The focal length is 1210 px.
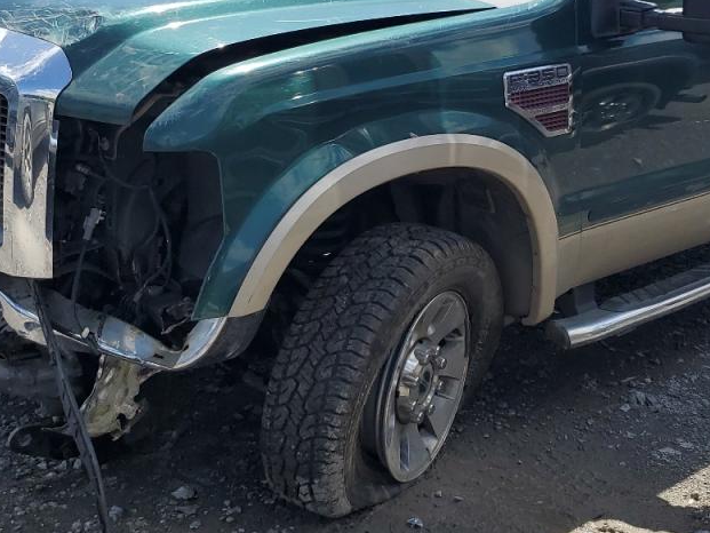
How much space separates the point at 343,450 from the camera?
10.9 feet

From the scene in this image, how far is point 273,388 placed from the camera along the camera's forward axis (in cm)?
332

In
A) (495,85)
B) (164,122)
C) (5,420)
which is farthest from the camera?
(5,420)

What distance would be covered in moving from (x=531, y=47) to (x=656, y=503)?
1436 millimetres

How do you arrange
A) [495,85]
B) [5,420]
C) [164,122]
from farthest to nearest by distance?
[5,420] > [495,85] > [164,122]

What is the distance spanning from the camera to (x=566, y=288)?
3896 millimetres

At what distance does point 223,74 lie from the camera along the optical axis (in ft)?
9.45

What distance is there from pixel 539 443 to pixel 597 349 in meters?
0.91

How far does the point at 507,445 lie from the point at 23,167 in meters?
1.88

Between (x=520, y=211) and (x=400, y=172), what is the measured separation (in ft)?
1.84

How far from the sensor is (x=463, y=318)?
3630 mm

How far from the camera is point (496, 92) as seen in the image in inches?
134

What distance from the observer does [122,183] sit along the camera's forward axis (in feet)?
9.87

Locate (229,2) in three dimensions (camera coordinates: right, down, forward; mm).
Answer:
(-333, -696, 3178)

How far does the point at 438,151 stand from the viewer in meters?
3.27

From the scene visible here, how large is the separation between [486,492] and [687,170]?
1.30m

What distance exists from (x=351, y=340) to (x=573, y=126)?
0.99 metres

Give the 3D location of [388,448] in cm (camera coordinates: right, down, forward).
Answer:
(10, 51, 348)

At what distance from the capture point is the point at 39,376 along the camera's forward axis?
129 inches

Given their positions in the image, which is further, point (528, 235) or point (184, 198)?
point (528, 235)

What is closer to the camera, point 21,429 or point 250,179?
point 250,179

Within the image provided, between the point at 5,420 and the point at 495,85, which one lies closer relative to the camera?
the point at 495,85

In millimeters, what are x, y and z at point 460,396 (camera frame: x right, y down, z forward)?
(325, 397, 3754)
